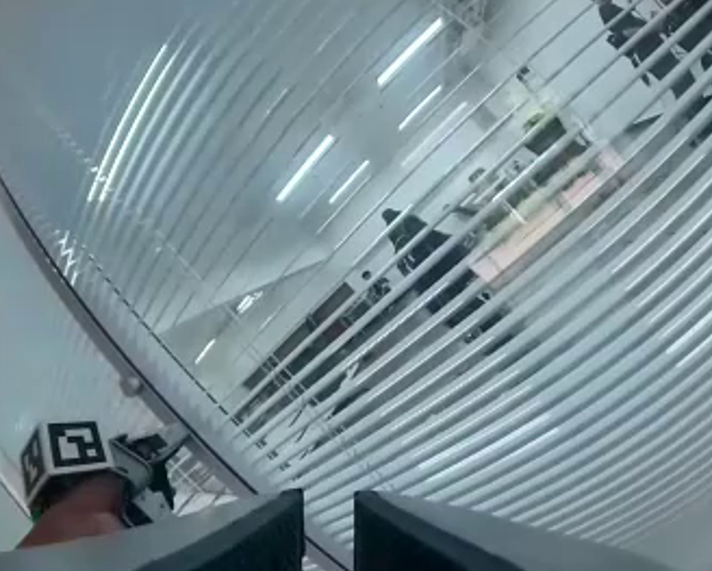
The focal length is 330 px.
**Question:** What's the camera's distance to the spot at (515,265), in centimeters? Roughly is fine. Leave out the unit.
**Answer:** 26

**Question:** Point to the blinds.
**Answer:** (537,205)

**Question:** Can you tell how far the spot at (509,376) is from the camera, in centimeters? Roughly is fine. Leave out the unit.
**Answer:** 28

